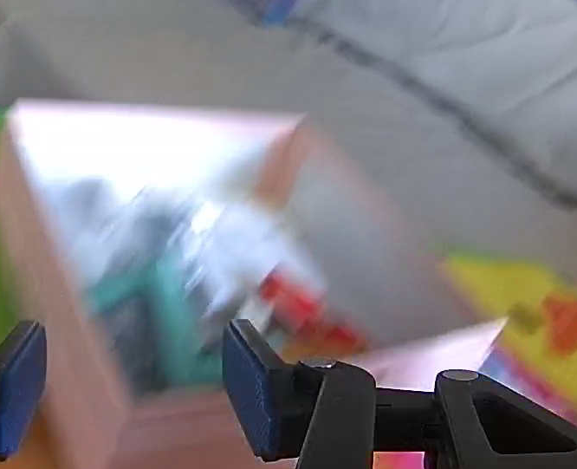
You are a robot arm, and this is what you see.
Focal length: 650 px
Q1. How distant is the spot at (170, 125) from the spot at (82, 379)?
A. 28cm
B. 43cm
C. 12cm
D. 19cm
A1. D

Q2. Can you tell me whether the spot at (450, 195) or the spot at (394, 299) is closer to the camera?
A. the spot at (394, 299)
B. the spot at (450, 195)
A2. A

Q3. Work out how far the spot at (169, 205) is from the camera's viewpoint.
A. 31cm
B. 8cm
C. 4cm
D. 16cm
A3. A

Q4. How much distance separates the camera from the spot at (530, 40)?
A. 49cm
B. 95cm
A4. B

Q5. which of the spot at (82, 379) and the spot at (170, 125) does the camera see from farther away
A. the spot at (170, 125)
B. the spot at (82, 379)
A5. A

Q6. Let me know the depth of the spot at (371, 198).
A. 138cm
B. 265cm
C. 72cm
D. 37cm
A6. D

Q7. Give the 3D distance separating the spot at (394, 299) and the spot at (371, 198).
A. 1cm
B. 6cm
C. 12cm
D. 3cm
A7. B

